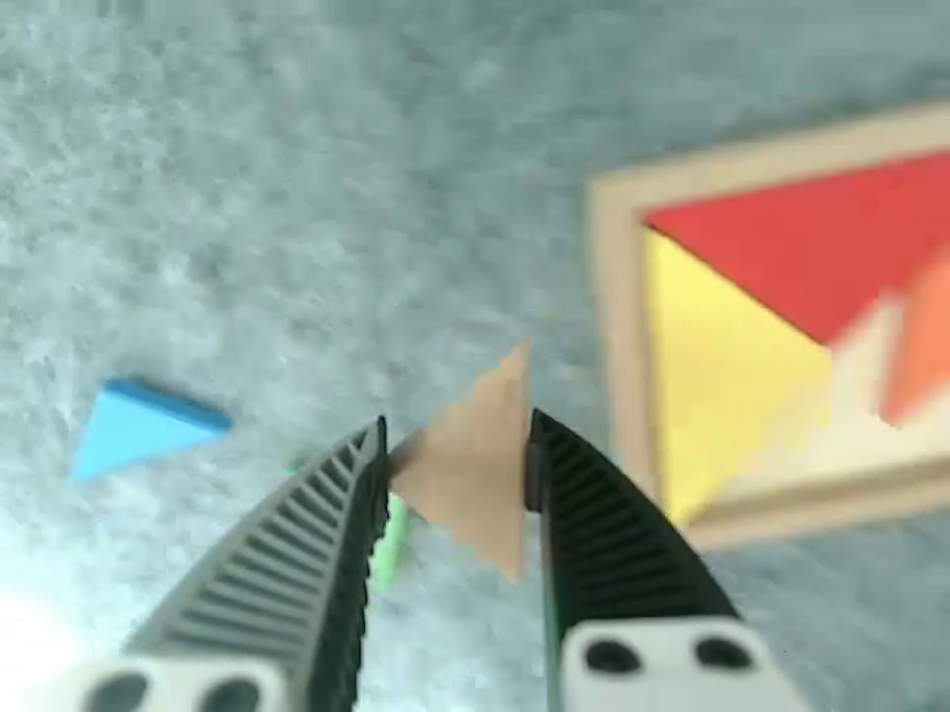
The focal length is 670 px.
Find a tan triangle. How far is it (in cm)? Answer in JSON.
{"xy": [475, 462], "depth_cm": 10.9}
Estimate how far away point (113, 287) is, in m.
0.175
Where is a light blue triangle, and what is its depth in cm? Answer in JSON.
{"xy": [141, 424], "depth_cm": 18.5}
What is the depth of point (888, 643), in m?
0.239
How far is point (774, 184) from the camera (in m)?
0.153
